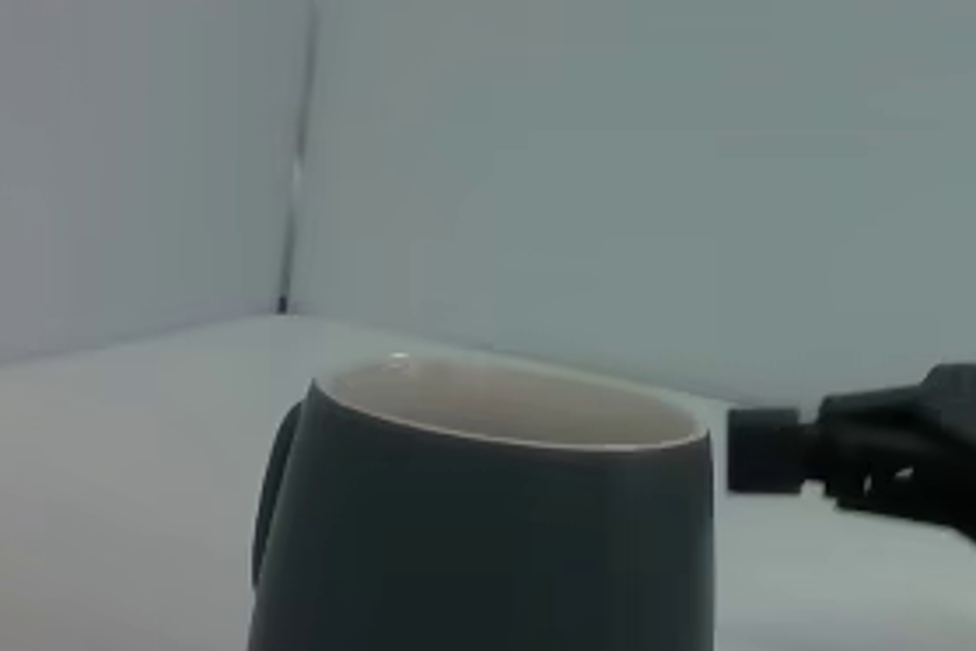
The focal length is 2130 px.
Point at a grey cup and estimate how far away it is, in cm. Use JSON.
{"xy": [481, 540], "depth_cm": 39.9}
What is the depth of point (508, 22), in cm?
97.7
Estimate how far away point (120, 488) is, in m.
0.664
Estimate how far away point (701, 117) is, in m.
0.940
